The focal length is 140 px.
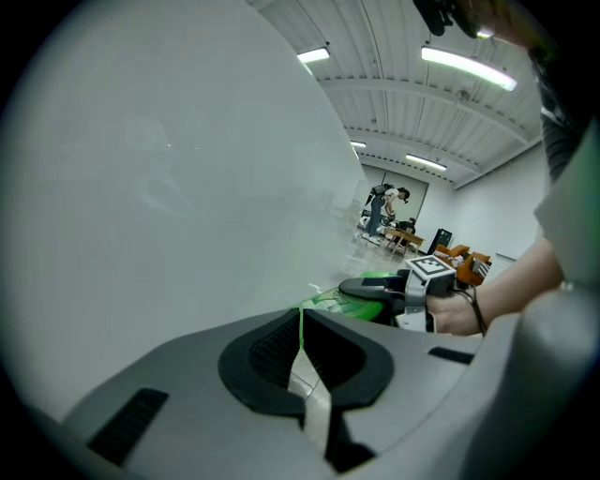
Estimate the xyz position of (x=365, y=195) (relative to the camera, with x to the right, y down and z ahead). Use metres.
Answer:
(0.346, -0.237, 0.694)

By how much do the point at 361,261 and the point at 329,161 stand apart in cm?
129.1

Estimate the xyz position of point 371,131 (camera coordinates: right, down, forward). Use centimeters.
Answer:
(209.2, -315.9, 327.6)

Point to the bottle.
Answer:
[367, 309]

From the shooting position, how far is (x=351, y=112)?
9.057ft

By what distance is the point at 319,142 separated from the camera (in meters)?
0.218

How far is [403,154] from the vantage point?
11.910 ft

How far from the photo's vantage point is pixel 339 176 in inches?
13.61

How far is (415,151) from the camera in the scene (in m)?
3.063

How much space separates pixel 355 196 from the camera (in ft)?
1.773

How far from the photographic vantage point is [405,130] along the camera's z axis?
257.6cm

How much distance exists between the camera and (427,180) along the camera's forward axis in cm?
395.7
